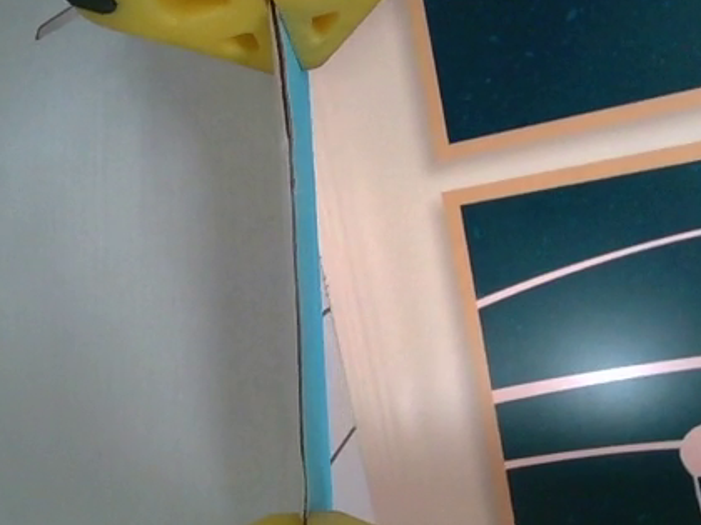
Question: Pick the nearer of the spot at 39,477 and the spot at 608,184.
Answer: The spot at 39,477.

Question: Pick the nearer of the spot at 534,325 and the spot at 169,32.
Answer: The spot at 169,32.

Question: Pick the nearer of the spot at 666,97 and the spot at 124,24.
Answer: The spot at 124,24.

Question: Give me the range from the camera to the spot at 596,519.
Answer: 48.9 cm.

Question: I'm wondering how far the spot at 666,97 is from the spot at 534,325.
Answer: 16.7 cm.

